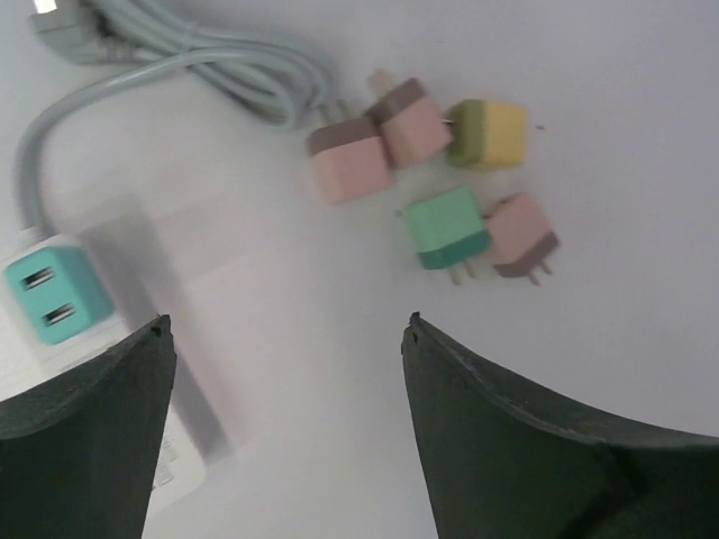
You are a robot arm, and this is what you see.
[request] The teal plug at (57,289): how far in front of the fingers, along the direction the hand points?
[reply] 4.4 centimetres
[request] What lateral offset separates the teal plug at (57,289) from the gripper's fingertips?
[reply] left by 10.1 centimetres
